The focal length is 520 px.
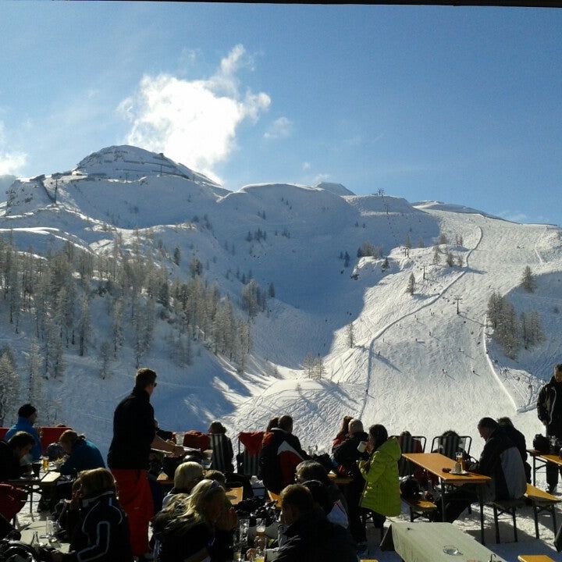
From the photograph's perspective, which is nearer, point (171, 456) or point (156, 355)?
point (171, 456)

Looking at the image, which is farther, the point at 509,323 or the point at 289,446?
the point at 509,323

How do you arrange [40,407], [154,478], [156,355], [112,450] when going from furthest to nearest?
1. [156,355]
2. [40,407]
3. [154,478]
4. [112,450]

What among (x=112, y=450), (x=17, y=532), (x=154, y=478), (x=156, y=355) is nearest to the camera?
(x=17, y=532)

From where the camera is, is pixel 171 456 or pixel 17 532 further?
pixel 171 456

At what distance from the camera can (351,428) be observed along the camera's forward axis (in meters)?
9.70

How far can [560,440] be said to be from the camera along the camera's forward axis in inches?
468

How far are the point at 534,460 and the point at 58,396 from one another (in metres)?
56.0

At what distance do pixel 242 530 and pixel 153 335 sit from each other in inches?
2912

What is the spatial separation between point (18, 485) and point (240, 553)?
19.1 feet

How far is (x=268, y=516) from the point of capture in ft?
23.0

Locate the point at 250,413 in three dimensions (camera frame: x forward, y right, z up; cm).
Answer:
(5684, -339, -1454)

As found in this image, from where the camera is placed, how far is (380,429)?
8.41 meters

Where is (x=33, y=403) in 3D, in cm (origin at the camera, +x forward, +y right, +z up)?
(5172, -2479, -1222)

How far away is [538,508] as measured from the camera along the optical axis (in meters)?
9.52

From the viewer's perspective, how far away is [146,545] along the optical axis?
704cm

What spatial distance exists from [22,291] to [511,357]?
7331 cm

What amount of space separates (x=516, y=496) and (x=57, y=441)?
10.8 m

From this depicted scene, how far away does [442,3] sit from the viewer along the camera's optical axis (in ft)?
9.59

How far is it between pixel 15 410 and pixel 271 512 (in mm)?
50839

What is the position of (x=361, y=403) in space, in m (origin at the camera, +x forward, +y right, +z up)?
(59.69, 9.33, -14.19)

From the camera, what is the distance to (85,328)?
70250mm

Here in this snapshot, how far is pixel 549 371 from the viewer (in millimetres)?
71625
